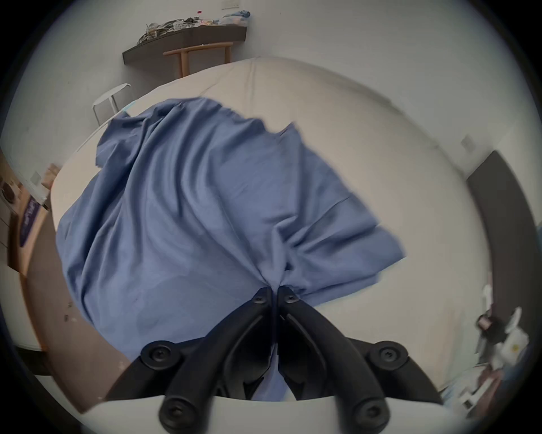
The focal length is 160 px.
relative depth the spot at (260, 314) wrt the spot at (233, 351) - 0.029 meters
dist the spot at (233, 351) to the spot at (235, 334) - 0.010 meters
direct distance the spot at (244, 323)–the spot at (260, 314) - 0.013 meters
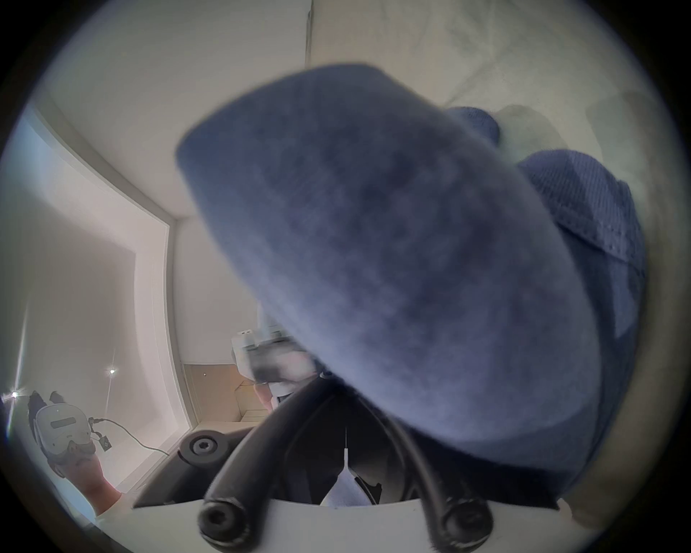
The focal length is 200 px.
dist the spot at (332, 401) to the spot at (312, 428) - 0.018 meters
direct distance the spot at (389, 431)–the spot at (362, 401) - 0.020 meters
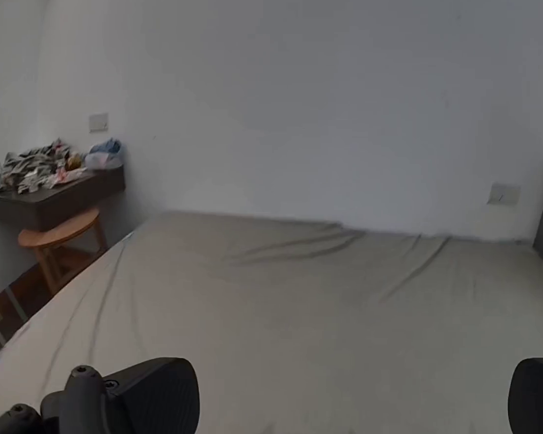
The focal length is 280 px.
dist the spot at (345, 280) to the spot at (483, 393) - 0.490 meters
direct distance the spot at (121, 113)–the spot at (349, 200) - 1.258 meters
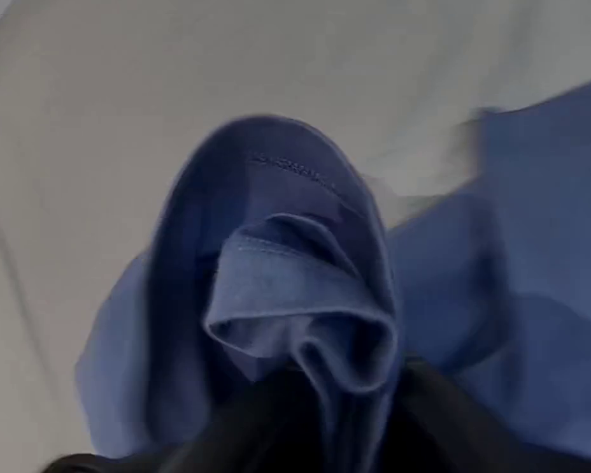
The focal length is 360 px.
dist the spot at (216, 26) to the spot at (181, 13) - 0.063 meters
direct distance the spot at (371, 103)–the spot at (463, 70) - 0.051 meters
